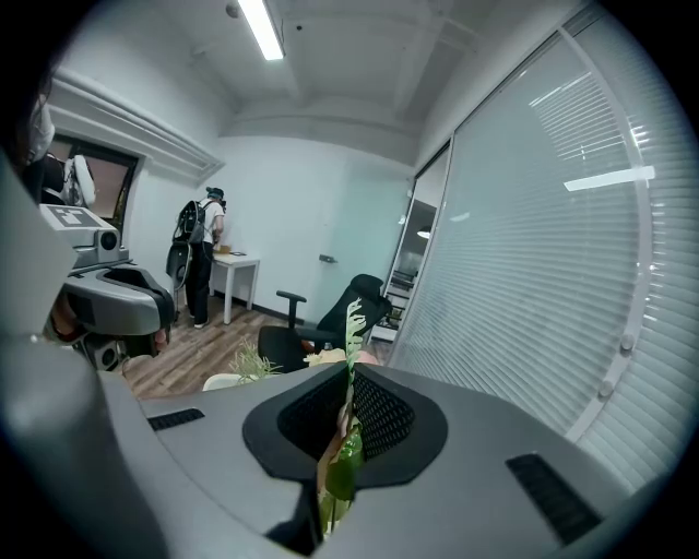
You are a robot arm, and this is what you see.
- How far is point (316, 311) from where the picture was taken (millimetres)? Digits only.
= 2172
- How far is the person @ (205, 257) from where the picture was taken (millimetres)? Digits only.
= 1287
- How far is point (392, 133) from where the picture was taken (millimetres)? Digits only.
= 1776
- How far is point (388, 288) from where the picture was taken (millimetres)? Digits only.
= 2211
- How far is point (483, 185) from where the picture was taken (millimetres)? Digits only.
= 621
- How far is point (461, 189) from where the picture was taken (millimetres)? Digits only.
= 813
